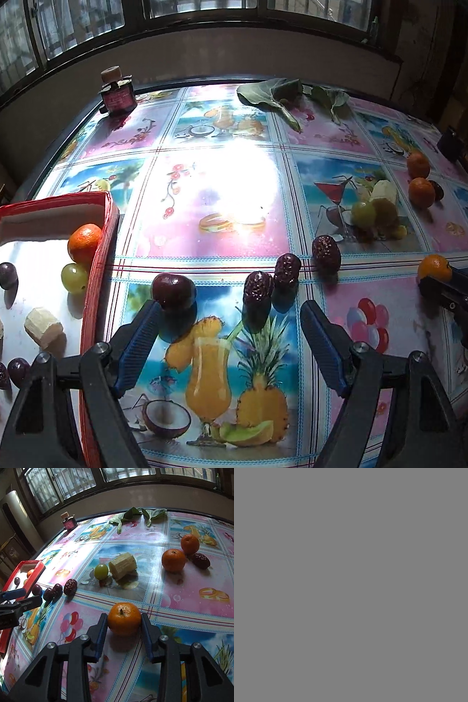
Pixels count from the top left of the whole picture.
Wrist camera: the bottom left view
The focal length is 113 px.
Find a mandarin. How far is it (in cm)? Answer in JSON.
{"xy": [124, 618], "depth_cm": 10.1}
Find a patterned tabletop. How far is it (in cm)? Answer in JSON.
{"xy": [207, 614], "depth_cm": 10.9}
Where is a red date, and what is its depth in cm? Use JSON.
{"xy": [201, 560], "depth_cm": 14.2}
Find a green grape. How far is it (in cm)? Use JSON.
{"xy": [101, 572], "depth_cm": 16.9}
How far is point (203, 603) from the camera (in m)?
0.118
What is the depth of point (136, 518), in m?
0.307
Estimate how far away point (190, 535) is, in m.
0.155
